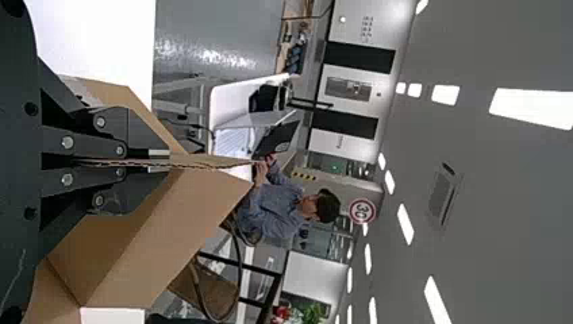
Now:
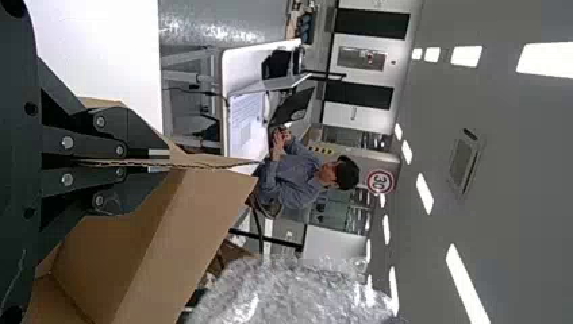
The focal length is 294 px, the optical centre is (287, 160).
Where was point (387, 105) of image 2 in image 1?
[372, 135]
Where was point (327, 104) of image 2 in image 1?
[314, 131]
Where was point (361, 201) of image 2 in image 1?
[344, 229]
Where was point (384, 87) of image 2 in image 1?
[369, 117]
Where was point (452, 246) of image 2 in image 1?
[430, 279]
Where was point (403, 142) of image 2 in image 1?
[386, 172]
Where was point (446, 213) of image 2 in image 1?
[426, 245]
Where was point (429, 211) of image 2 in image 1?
[409, 242]
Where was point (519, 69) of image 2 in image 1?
[492, 111]
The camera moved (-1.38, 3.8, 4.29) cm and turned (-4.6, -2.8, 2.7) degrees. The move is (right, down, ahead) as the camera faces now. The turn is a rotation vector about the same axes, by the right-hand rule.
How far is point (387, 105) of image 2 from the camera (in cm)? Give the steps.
Match in image 1: (372, 135)
Lens distortion: small
Corrected for the turn = (372, 135) rotated by (4.6, 2.8, -2.7) degrees = (387, 106)
Parallax in y = 106 − 105 = 1 px, too small to triangulate
Depth by eye ≈ 930.3 cm
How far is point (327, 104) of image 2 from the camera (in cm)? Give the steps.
Match in image 1: (314, 131)
Lens distortion: small
Corrected for the turn = (314, 131) rotated by (4.6, 2.8, -2.7) degrees = (327, 105)
Parallax in y = 105 − 104 = 1 px, too small to triangulate
Depth by eye ≈ 964.9 cm
